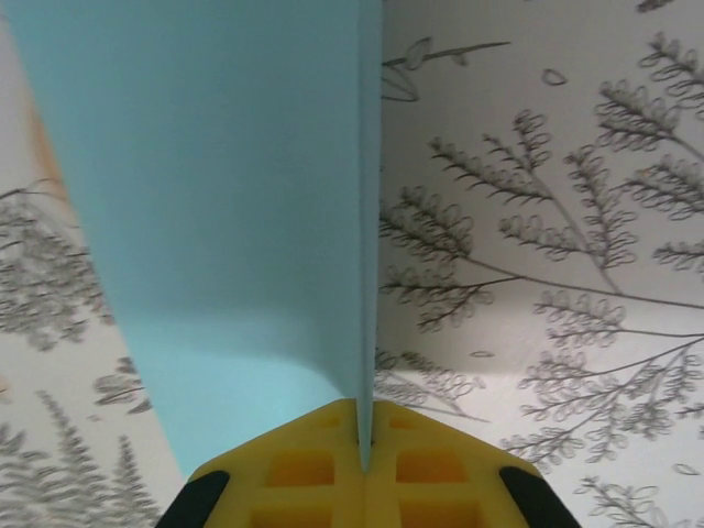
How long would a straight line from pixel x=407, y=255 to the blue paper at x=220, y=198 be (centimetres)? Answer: 4.5 cm
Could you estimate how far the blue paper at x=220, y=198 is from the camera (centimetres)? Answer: 9.8 cm
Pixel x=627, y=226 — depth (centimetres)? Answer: 8.5 cm
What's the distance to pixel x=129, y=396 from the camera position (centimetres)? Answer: 12.5 cm
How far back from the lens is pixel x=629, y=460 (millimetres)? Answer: 105 mm
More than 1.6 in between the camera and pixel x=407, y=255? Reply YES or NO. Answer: YES
